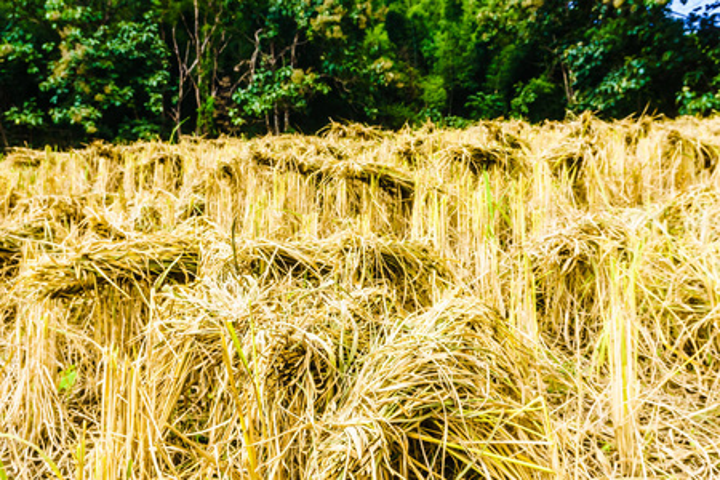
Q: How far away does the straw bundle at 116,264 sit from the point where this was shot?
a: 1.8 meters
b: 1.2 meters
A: a
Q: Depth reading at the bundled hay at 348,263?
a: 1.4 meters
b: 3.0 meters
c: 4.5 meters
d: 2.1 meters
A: d
